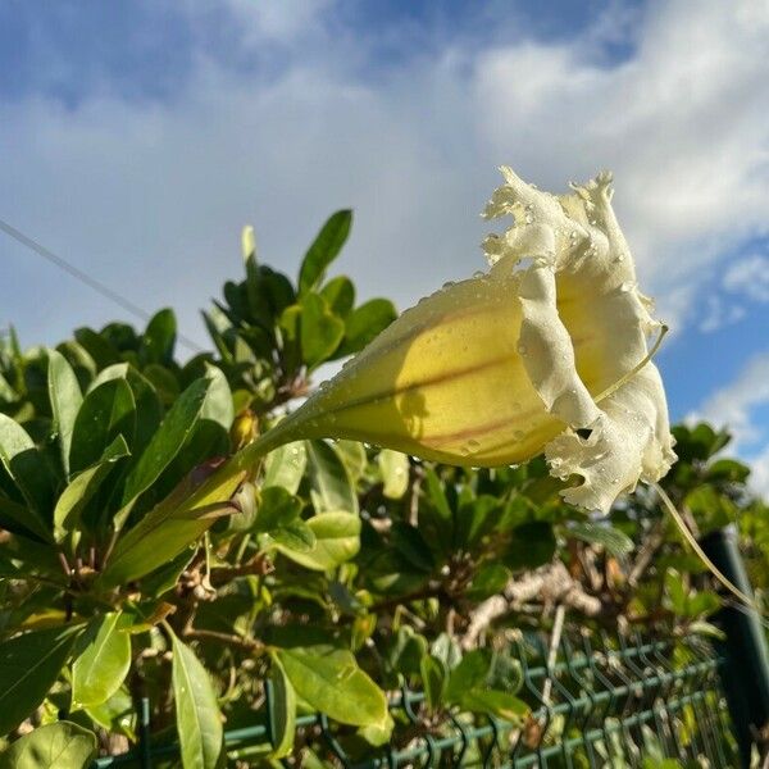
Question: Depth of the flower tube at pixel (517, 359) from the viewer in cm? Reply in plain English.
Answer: Looks like 51.7cm.

